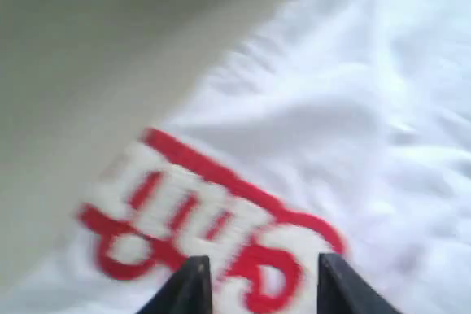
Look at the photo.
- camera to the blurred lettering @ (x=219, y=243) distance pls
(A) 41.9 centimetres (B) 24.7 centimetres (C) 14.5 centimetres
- B
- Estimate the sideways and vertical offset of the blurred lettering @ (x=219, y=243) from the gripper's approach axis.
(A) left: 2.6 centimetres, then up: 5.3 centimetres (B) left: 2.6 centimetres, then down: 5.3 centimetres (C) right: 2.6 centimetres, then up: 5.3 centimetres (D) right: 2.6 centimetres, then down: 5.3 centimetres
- B
